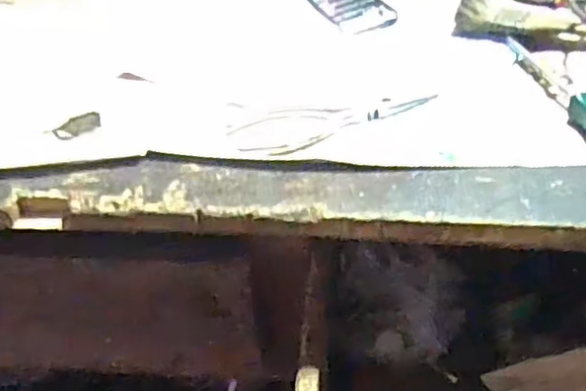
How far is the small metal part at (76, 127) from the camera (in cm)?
47.2
